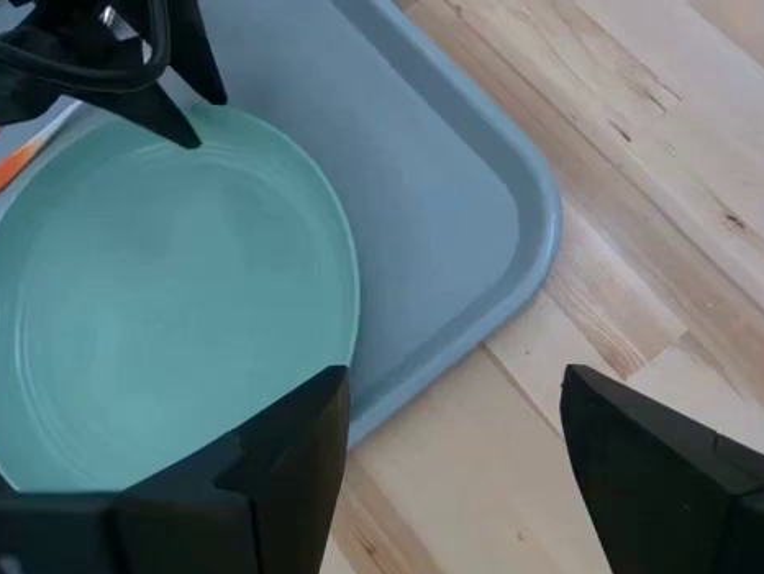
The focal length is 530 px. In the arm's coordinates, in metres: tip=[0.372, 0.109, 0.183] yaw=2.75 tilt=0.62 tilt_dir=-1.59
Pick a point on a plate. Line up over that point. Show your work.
Plate: pixel (163, 294)
Spot straight below the gripper: (512, 403)
Error right in the image ≈ -0.213 m
Error up in the image ≈ 0.067 m
Image right, in the arm's axes = (cos(yaw), sin(yaw)) = (cos(2.75), sin(2.75)) = (-0.924, 0.382)
Image up, in the arm's axes = (-sin(yaw), cos(yaw)) = (-0.382, -0.924)
Move = error right * image right + error up * image up = -0.213 * (-0.924, 0.382) + 0.067 * (-0.382, -0.924) = (0.171, -0.143) m
Goal = tip + move = (0.372, 0.109) + (0.171, -0.143) = (0.543, -0.034) m
Length of the move = sqrt(0.171^2 + (-0.143)^2) = 0.223 m
Lined up before the move (within 0.02 m)? 0.223 >= 0.02, so no
